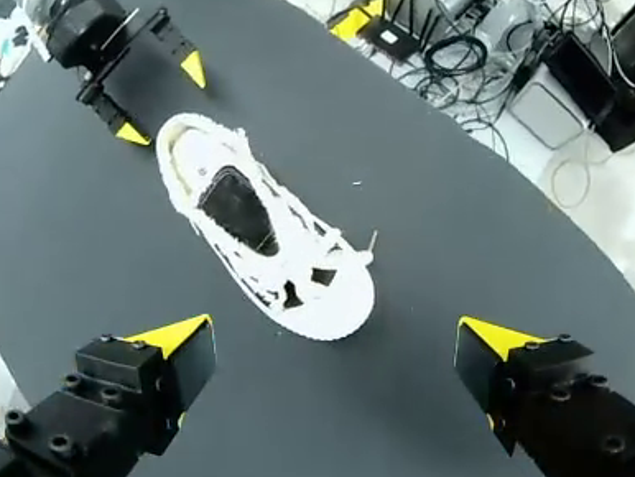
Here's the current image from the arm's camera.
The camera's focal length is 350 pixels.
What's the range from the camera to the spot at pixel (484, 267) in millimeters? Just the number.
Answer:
322
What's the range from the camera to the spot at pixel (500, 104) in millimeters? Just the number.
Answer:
984
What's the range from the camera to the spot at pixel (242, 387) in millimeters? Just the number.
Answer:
331
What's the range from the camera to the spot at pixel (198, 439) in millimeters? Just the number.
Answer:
330
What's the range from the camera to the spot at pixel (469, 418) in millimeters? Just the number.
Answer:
308
